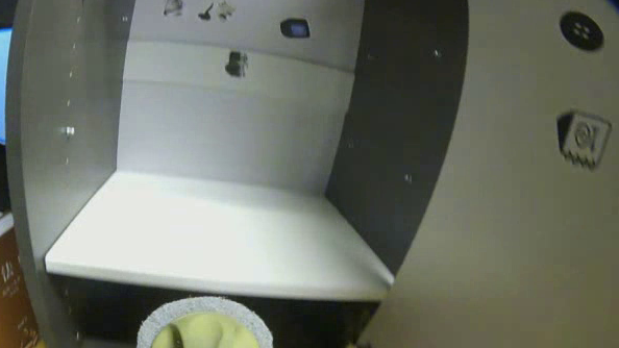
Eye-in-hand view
The nearer to the camera, of point (101, 163) and point (192, 81), is point (101, 163).
Between point (315, 243) and point (317, 316), the one that comes first in depth is point (315, 243).
In terms of distance to the camera, between point (350, 180) and point (211, 203) the larger belongs to point (350, 180).
In camera coordinates, point (392, 130) has a depth of 41.5 cm.
A straight line from point (192, 81) to point (101, 163) would be 18.6 cm long.
The actual distance between point (392, 130) and point (211, 203) is close to 25.2 cm.
